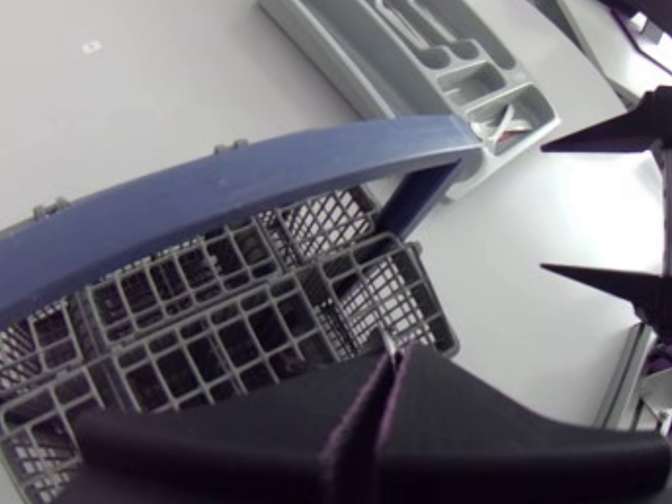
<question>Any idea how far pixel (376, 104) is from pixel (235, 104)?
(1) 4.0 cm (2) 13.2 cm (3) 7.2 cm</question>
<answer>2</answer>
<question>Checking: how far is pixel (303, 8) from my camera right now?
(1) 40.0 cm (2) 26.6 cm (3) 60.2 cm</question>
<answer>1</answer>
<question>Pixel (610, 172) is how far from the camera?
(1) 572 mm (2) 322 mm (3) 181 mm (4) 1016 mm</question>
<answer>1</answer>
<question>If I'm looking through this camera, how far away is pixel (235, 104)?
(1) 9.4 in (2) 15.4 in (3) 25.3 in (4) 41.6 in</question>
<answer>2</answer>
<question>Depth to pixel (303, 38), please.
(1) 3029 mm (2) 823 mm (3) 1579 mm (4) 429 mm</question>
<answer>4</answer>
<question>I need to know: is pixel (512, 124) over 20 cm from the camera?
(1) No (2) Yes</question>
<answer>2</answer>
